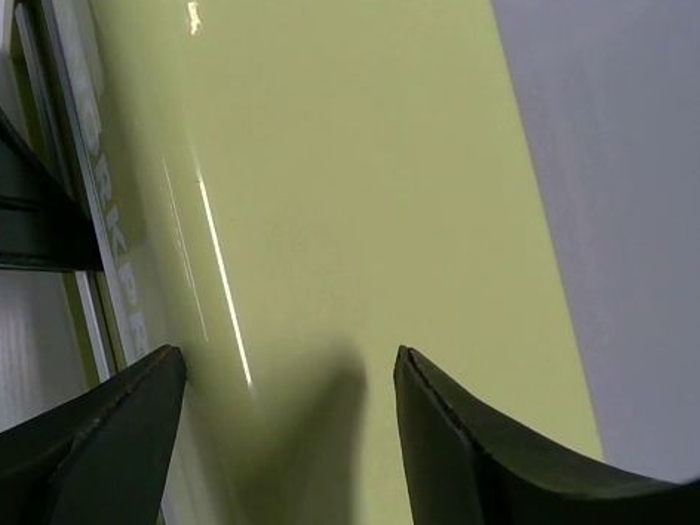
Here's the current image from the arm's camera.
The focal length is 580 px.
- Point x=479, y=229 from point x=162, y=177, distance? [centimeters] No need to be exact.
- ~10 cm
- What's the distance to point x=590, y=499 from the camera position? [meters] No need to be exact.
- ~0.05 m
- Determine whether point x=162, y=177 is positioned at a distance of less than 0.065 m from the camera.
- no
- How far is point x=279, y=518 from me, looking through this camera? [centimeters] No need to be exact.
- ~15 cm
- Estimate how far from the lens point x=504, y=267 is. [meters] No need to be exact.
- ~0.20 m
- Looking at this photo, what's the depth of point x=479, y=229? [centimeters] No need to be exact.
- ~20 cm
